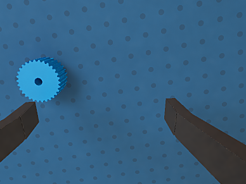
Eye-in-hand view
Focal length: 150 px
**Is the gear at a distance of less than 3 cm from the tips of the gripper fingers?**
no

